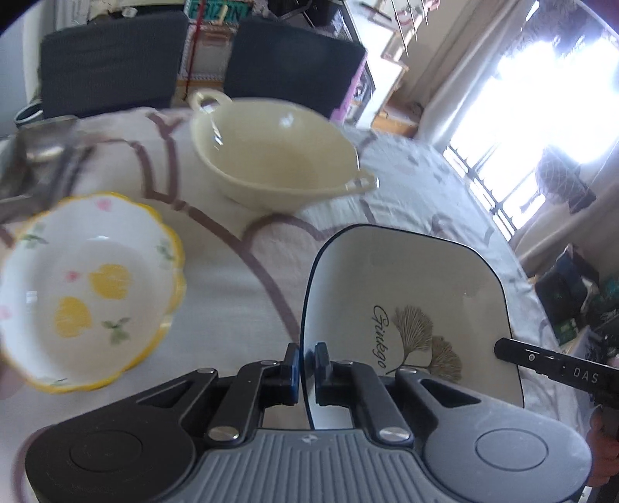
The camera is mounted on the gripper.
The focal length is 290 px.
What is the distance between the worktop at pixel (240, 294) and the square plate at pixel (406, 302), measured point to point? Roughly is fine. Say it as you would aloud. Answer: Thirteen centimetres.
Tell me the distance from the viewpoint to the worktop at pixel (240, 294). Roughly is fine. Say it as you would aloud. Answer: Twenty-two centimetres.
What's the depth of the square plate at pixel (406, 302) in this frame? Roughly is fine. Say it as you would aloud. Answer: Twenty-one centimetres.
